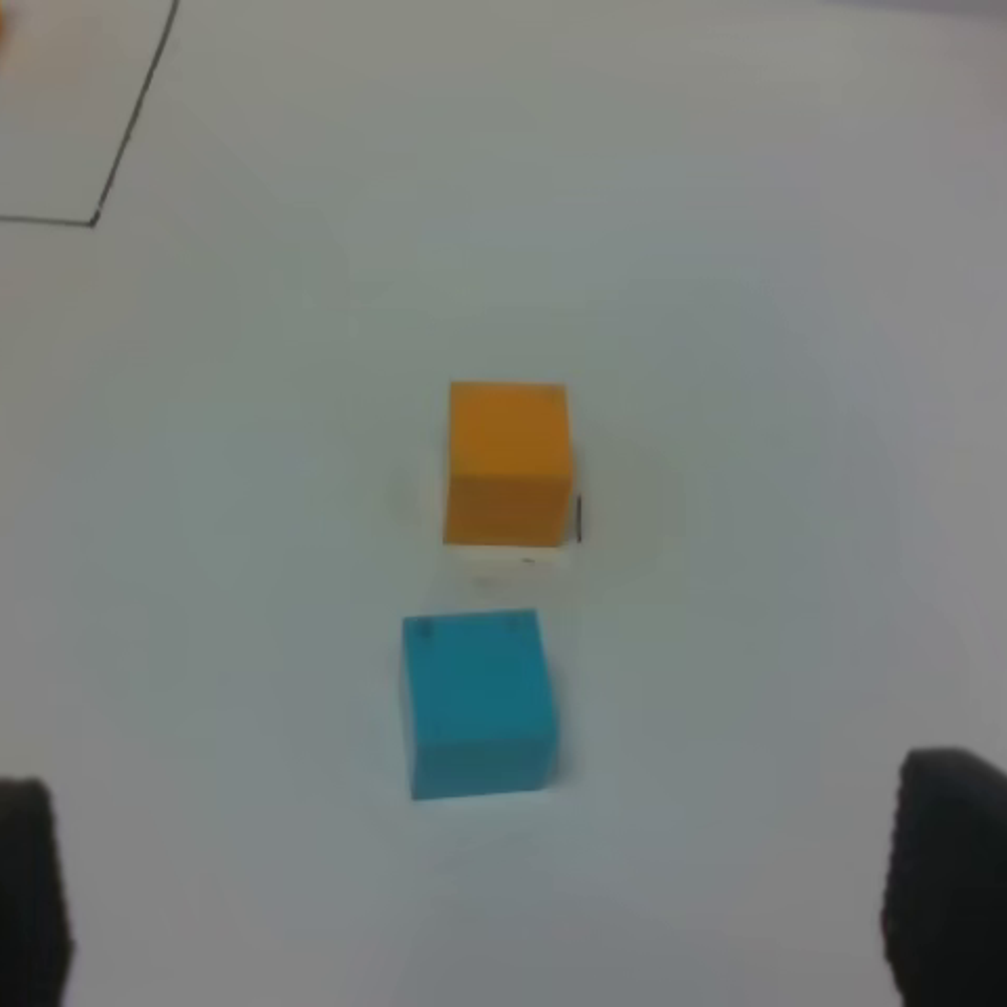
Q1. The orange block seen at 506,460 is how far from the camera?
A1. It's roughly 40.9 centimetres from the lens.

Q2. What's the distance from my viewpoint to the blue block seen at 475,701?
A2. Its depth is about 35.8 centimetres.

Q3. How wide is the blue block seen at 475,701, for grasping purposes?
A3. Something like 4.2 centimetres.

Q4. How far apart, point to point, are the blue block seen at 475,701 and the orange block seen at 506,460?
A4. Approximately 8.8 centimetres.

